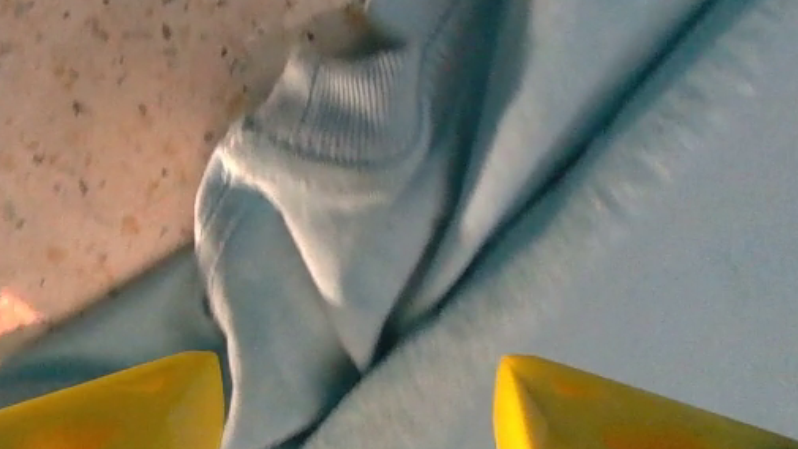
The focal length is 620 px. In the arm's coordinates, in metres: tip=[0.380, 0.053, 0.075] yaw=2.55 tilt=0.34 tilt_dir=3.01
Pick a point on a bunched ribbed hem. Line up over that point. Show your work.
Bunched ribbed hem: at (335, 113)
Spot straight below the gripper: (292, 246)
Error right in the picture ≈ 0.010 m
Error up in the picture ≈ 0.031 m
Picture right, in the arm's axes = (cos(yaw), sin(yaw)) = (cos(2.55), sin(2.55)) = (-0.830, 0.558)
Picture up, in the arm's axes = (-sin(yaw), cos(yaw)) = (-0.558, -0.830)
Move = error right · picture right + error up · picture up = 0.010 · (-0.830, 0.558) + 0.031 · (-0.558, -0.830) = (-0.026, -0.020) m
Goal = tip + move = (0.380, 0.053) + (-0.026, -0.020) = (0.354, 0.033) m
Distance to move = √((-0.026)² + (-0.020)²) = 0.033 m
Lined up to begin with (within 0.02 m)? 0.033 ≥ 0.02, so no
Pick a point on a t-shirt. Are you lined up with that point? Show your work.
T-shirt: at (666, 177)
Spot straight below the gripper: (292, 246)
Error right in the picture ≈ 0.112 m
Error up in the picture ≈ 0.000 m
Picture right, in the arm's axes = (cos(yaw), sin(yaw)) = (cos(2.55), sin(2.55)) = (-0.830, 0.558)
Picture up, in the arm's axes = (-sin(yaw), cos(yaw)) = (-0.558, -0.830)
Move = error right · picture right + error up · picture up = 0.112 · (-0.830, 0.558) + 0.000 · (-0.558, -0.830) = (-0.093, 0.062) m
Goal = tip + move = (0.380, 0.053) + (-0.093, 0.062) = (0.287, 0.115) m
Distance to move = √((-0.093)² + 0.062²) = 0.112 m
Lined up (within 0.02 m)? 0.112 ≥ 0.02, so no
